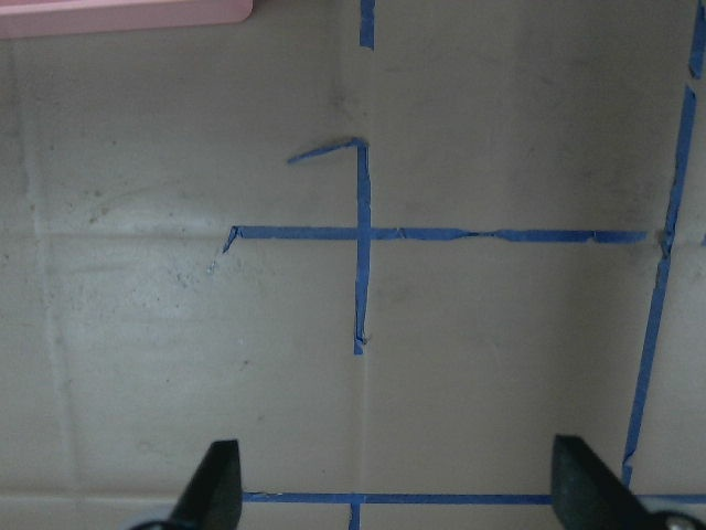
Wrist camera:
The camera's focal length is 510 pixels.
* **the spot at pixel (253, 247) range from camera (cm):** 40.1
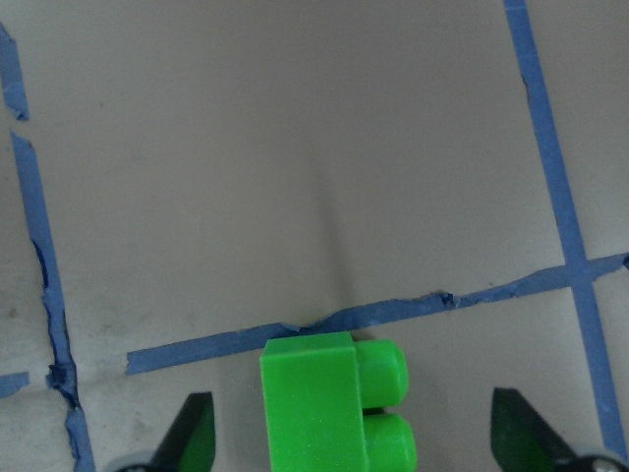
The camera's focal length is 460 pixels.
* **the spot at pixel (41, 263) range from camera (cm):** 21.1
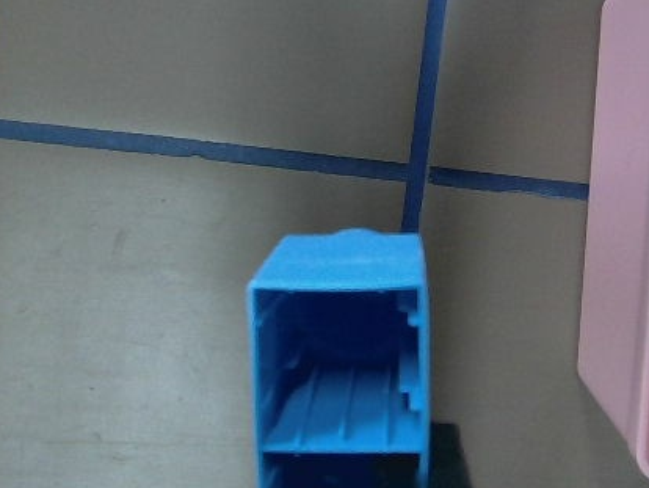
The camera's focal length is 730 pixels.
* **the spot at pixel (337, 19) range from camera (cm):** 39.0
